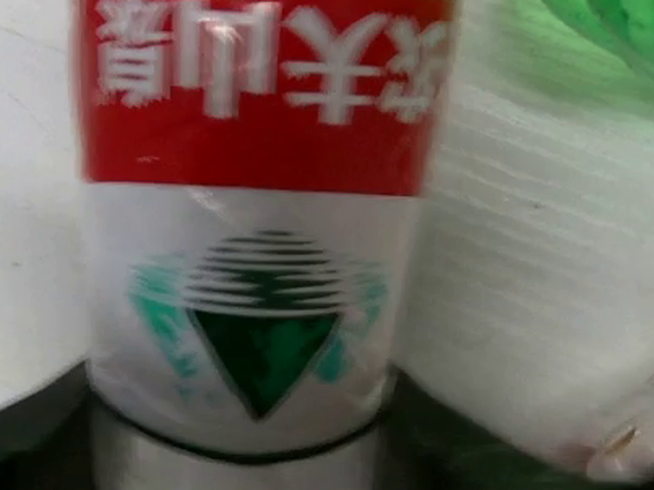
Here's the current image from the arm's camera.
Operator: Checking: how far is the red label at (253, 38) from my camera right now in centimeters? Number only.
Robot: 7.6
Operator: Distance of the spot at pixel (413, 383) from the lens in centimeters? Number only.
Robot: 11.4
Operator: dist the spot at pixel (229, 208) to the red label at (253, 38) in centimeters? Number only.
Robot: 2.1
Operator: The spot at pixel (643, 227) vs the spot at pixel (229, 208): is the first one nearer the camera? Answer yes or no.
Robot: no
Operator: What distance separates the spot at pixel (109, 210) from the spot at pixel (643, 227) in centimeters? Number only.
Robot: 10.9
Operator: please estimate depth for the spot at pixel (502, 429)
Use centimeters. Number only.
Robot: 15.6
Operator: What's the depth of the spot at pixel (33, 177) in this frame in centimeters? Number only.
Robot: 15.3
Operator: please estimate depth for the spot at pixel (206, 242)
Use centimeters. Number only.
Robot: 8.4
